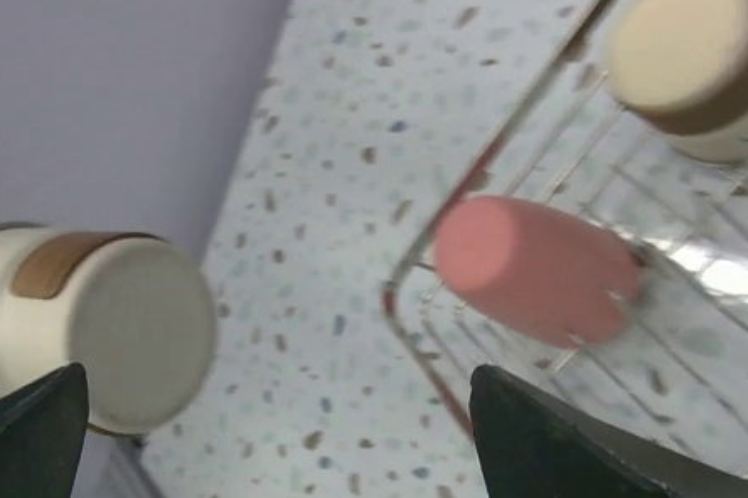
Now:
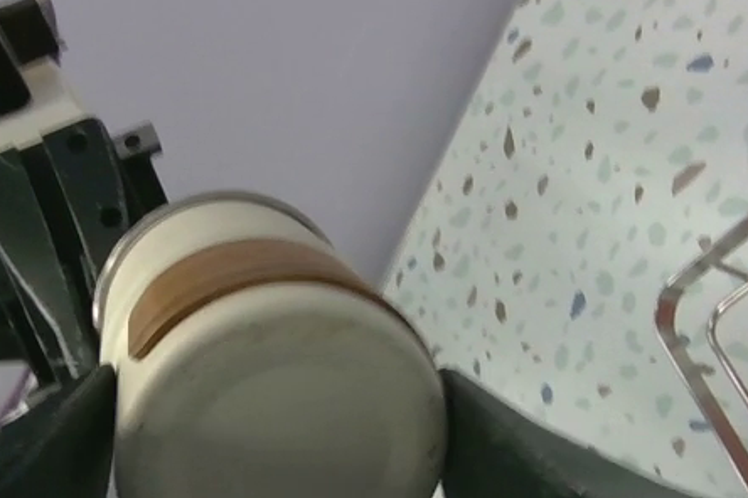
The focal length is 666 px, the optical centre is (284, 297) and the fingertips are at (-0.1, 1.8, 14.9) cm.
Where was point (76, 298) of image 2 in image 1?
out of view
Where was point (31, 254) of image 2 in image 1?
out of view
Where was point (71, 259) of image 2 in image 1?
out of view
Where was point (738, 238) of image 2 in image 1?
[426, 240]
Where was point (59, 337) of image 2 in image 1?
out of view
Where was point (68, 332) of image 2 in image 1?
out of view
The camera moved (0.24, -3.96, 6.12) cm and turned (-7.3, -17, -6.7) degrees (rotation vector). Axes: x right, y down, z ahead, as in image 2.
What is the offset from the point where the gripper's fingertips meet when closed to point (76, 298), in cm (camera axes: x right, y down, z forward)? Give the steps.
In image 1: out of view, so can't triangulate
Depth by eye: about 20.4 cm
Right of the camera = (x - centre x) * depth / focal length = (76 - 284) * 20.4 / 666 = -6.4 cm
Down from the camera = (y - centre y) * depth / focal length = (298 - 297) * 20.4 / 666 = 0.0 cm
From the fingertips = (right, down, depth) - fingertips = (-6.4, 0.0, 20.4) - (-0.1, 1.8, 14.9) = (-6.3, -1.8, 5.5) cm
Would the fingertips close on that exact spot? no
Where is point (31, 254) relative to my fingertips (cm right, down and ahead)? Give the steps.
In image 1: out of view, so can't triangulate
Depth by eye: about 21.6 cm
Right of the camera = (x - centre x) * depth / focal length = (31 - 284) * 21.6 / 666 = -8.2 cm
Down from the camera = (y - centre y) * depth / focal length = (254 - 297) * 21.6 / 666 = -1.4 cm
From the fingertips = (right, down, depth) - fingertips = (-8.2, -1.4, 21.6) - (-0.1, 1.8, 14.9) = (-8.1, -3.2, 6.7) cm
Would the fingertips close on that exact spot? no
